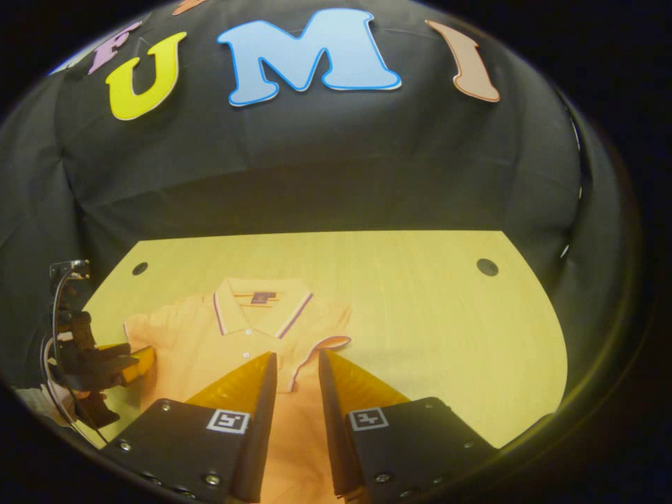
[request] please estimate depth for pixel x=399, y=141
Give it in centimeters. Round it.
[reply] 39 cm
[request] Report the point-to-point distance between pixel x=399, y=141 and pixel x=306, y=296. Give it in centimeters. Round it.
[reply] 38 cm
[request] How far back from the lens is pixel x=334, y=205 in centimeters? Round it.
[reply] 48 cm
